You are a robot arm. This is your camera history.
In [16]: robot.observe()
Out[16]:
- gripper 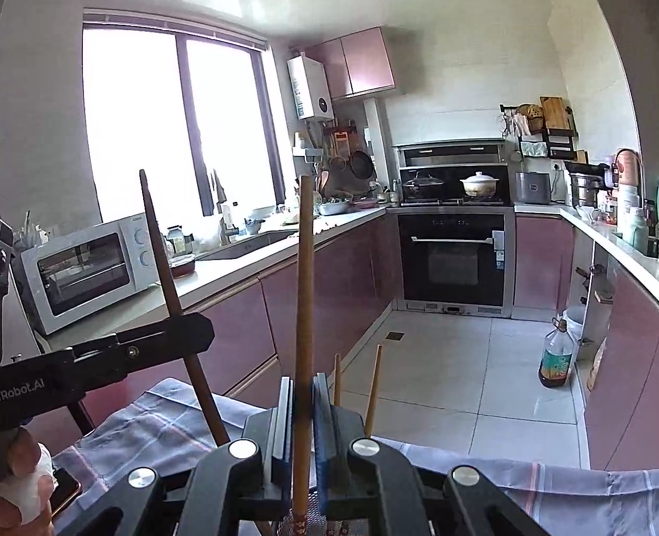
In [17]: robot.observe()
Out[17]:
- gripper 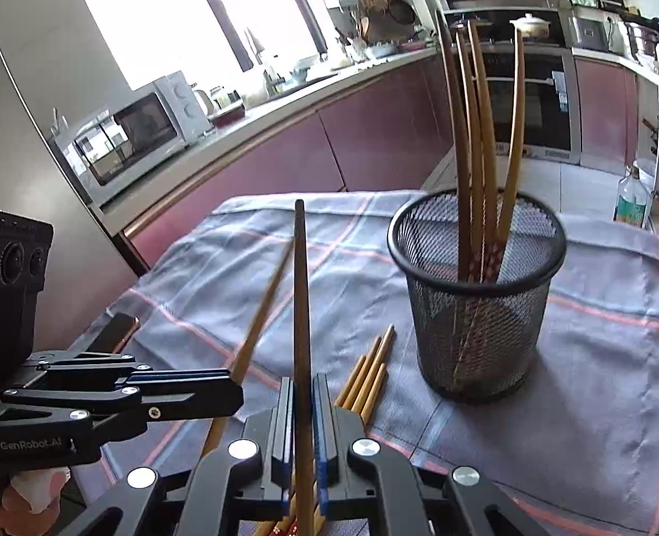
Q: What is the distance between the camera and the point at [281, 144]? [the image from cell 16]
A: ~2249 millimetres
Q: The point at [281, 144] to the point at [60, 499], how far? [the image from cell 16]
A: ~2353 millimetres
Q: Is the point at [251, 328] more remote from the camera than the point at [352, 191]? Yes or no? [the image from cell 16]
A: no
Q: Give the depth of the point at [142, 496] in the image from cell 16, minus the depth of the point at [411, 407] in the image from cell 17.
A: -130 millimetres
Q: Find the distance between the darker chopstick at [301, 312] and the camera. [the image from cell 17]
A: ~141 millimetres
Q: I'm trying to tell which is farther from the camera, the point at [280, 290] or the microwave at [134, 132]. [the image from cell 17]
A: the microwave at [134, 132]
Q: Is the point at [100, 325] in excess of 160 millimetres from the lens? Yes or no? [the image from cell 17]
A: yes
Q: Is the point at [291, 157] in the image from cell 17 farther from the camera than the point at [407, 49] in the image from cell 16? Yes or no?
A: no
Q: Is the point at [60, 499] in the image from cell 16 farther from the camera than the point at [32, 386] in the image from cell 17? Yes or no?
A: yes
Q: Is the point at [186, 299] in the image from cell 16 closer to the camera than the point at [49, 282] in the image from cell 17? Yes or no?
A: no
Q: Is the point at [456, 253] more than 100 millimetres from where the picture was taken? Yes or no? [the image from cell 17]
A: yes
